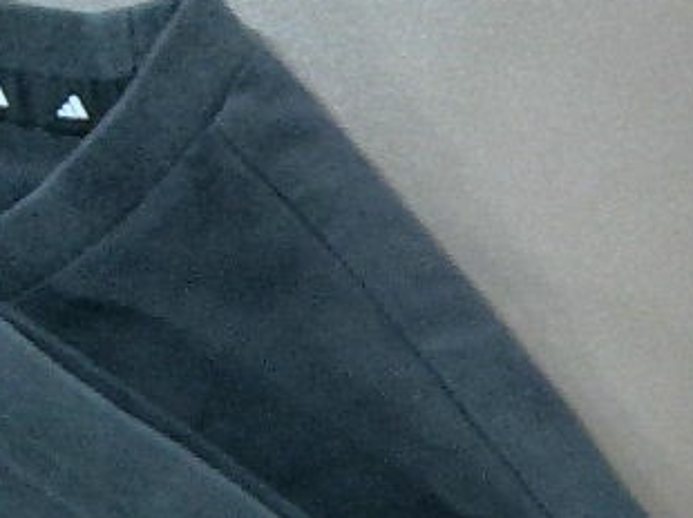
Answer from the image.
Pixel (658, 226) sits 18.1 cm from the camera.
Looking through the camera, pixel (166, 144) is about 19.7 cm away.
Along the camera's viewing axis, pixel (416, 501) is 18.3 cm out.
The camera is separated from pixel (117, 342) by 20.0 cm.
